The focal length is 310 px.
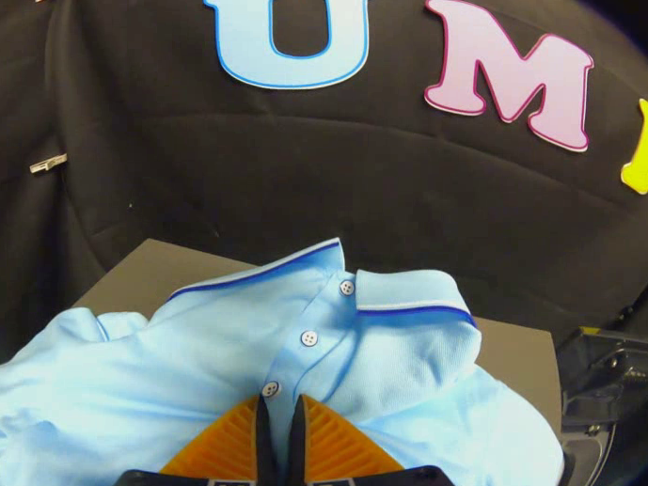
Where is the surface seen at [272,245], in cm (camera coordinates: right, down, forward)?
(-12.8, 0.7, 76.0)

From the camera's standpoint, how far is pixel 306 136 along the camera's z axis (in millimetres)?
572

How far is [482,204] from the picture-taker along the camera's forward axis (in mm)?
589

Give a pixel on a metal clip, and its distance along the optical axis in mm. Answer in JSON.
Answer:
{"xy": [48, 165], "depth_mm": 523}

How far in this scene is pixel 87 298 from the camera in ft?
0.708

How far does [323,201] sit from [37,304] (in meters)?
0.874

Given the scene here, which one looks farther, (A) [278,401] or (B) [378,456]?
(A) [278,401]

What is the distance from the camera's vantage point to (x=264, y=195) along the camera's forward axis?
0.671 meters

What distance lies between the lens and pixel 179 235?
0.785 m

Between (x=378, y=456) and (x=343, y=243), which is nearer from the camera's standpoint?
(x=378, y=456)

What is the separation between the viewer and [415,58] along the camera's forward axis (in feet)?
1.454

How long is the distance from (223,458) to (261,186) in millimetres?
632

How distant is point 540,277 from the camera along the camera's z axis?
65.5 cm

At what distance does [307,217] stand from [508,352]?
0.563 m

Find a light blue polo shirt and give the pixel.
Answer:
[127,391]

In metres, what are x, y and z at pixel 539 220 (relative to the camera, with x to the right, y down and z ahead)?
(0.486, -0.072, 0.569)

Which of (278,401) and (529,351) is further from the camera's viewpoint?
(529,351)

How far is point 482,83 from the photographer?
0.439 meters

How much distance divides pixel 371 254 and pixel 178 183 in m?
0.503
